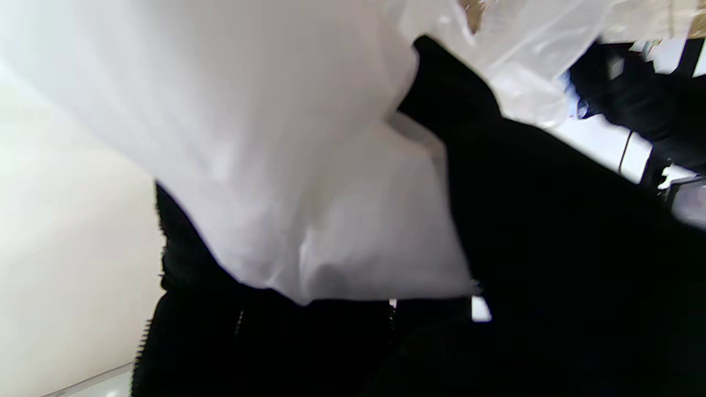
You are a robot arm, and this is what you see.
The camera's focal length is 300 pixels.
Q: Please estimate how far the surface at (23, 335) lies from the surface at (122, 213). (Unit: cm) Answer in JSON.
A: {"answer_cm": 20.6}
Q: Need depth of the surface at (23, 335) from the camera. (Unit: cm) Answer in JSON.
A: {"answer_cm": 40.9}
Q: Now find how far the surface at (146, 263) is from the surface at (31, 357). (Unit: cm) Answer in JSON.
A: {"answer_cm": 18.9}
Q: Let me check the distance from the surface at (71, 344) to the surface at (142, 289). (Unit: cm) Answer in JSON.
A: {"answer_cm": 11.8}
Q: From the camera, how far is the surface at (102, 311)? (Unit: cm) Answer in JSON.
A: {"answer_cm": 46.6}
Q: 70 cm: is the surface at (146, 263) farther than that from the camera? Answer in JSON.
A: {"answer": false}
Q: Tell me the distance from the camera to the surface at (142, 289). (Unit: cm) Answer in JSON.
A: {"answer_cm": 49.7}
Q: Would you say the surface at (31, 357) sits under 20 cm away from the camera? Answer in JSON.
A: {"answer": false}
